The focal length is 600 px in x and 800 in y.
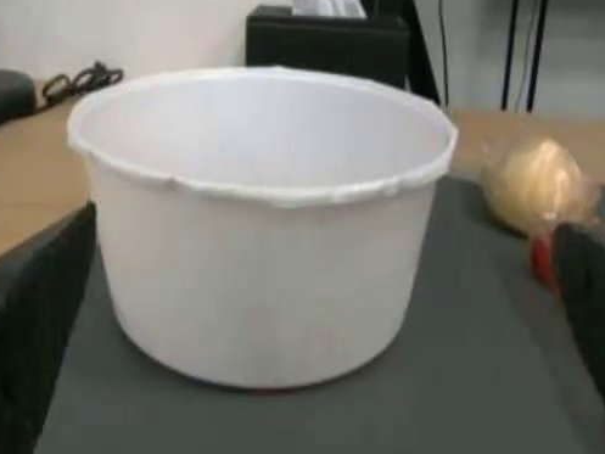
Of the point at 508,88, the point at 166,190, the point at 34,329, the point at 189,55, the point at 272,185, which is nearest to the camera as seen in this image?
the point at 34,329

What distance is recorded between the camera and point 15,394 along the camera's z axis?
9.2 cm

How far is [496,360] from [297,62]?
45.4 cm

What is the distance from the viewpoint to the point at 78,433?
0.280 meters

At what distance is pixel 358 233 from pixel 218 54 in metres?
0.630

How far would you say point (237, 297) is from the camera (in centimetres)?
28.0

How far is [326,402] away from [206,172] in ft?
0.617

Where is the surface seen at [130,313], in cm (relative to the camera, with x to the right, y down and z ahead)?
(-9.3, 3.5, 31.7)

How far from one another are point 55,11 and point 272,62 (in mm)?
361

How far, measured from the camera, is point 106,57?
34.24 inches

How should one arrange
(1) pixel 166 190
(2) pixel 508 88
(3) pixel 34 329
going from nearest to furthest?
(3) pixel 34 329, (1) pixel 166 190, (2) pixel 508 88

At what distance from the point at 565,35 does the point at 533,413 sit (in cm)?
300.7

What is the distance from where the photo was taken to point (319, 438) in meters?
0.284

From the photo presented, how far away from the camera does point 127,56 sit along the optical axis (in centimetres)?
86.8

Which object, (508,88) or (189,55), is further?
(508,88)

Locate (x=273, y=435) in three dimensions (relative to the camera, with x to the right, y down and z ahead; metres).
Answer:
(-0.014, 0.076, 0.286)

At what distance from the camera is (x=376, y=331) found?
322 mm

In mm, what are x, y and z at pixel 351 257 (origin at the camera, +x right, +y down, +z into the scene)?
(23, 11, 283)

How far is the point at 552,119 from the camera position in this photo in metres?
0.784

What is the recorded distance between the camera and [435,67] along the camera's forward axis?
9.879ft

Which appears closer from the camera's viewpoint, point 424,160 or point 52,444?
point 52,444

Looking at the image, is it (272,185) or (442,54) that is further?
(442,54)

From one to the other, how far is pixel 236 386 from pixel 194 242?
0.225 feet
